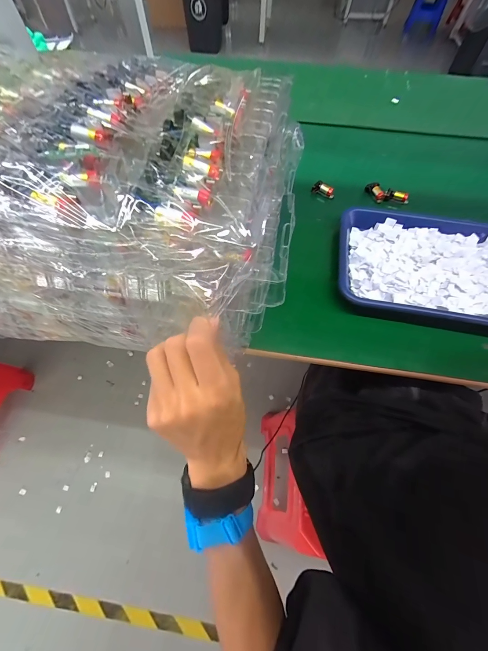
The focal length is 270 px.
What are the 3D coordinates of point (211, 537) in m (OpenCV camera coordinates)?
(-0.027, 0.177, 0.223)

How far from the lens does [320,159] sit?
77.1 cm

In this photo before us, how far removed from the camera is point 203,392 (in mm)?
184

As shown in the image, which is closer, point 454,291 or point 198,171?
point 198,171

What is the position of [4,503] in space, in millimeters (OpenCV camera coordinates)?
(-839, 624, 938)

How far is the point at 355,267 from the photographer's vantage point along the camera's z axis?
0.50m

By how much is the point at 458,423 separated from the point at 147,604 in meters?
1.03

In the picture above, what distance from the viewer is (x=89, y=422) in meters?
1.06

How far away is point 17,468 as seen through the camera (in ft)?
3.27

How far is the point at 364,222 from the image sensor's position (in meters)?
0.57

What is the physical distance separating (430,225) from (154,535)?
1.22m

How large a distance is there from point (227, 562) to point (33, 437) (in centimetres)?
117.1

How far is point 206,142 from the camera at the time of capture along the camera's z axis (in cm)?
23.9

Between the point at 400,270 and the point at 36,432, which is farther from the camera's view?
the point at 36,432

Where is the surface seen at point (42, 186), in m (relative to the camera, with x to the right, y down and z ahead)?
(-0.156, -0.108, 0.208)

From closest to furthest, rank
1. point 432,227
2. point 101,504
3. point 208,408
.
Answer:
point 208,408 → point 432,227 → point 101,504

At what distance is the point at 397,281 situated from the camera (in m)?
0.47

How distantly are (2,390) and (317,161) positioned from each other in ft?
4.50

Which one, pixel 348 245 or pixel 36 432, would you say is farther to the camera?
pixel 36 432

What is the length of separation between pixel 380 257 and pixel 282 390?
0.74 metres

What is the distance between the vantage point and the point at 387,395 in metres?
0.45

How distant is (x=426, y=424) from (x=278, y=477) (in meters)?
0.73

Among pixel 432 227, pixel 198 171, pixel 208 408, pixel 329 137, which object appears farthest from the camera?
pixel 329 137
